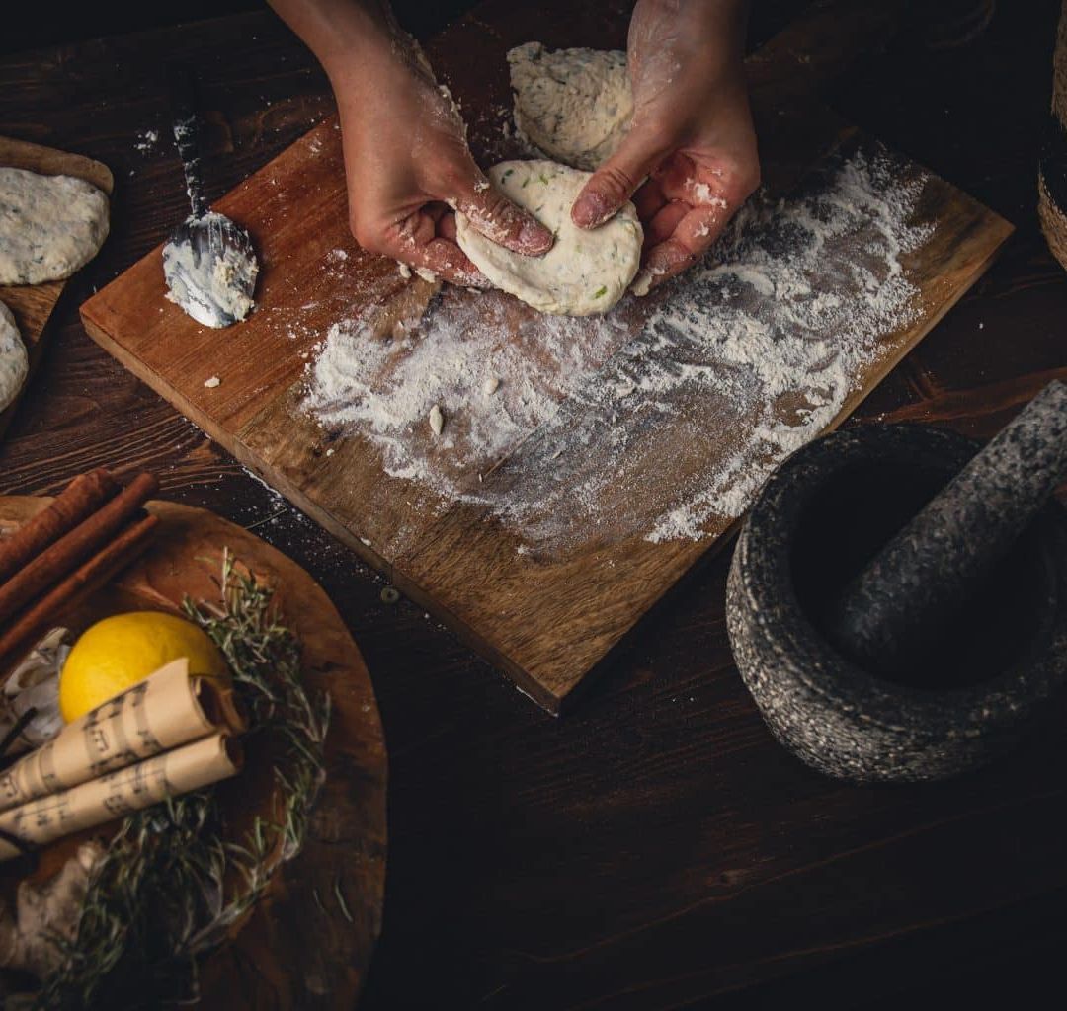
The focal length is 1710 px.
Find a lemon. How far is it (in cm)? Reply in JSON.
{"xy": [130, 656], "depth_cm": 74.6}
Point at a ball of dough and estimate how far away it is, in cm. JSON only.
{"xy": [573, 249], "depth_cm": 91.0}
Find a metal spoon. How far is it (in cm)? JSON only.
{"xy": [204, 234], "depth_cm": 93.8}
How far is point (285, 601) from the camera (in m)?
0.785
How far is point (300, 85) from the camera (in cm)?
103.9
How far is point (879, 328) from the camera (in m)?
0.941
